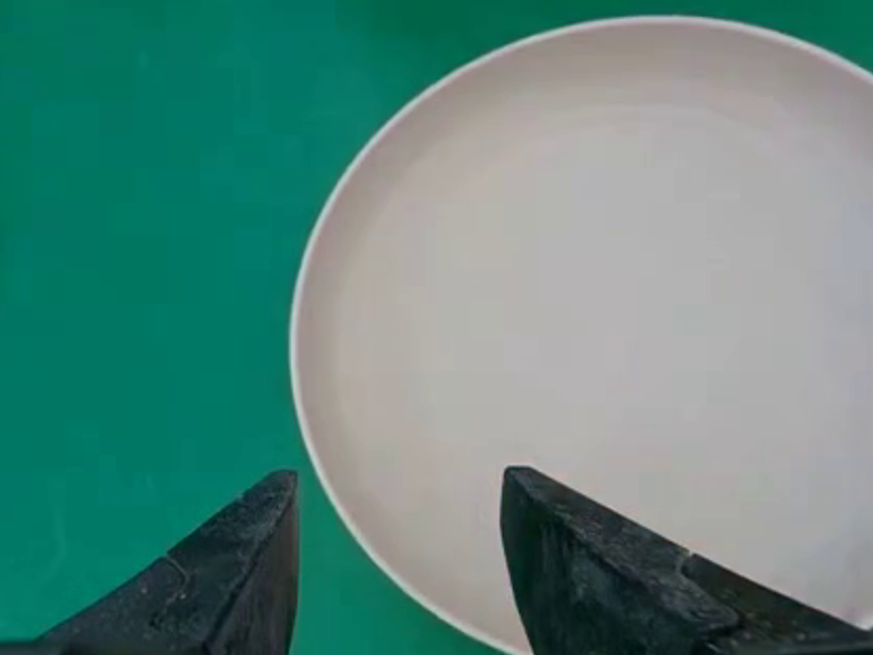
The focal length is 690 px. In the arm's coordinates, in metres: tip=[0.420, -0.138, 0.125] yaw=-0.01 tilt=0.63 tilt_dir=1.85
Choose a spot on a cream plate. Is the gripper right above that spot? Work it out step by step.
Cream plate: at (652, 316)
Where the gripper would land: (445, 531)
Gap right in the picture ≈ 0.066 m
Gap up in the picture ≈ 0.067 m
Picture right, in the arm's axes = (cos(yaw), sin(yaw)) = (cos(-0.01), sin(-0.01)) = (1.000, -0.010)
Picture up, in the arm's axes = (-sin(yaw), cos(yaw)) = (0.010, 1.000)
Move = gap right · picture right + gap up · picture up = 0.066 · (1.000, -0.010) + 0.067 · (0.010, 1.000) = (0.067, 0.066) m
Goal = tip + move = (0.420, -0.138) + (0.067, 0.066) = (0.487, -0.072) m
Distance to move = √(0.067² + 0.066²) = 0.094 m
Lined up (within 0.02 m)? 0.094 ≥ 0.02, so no
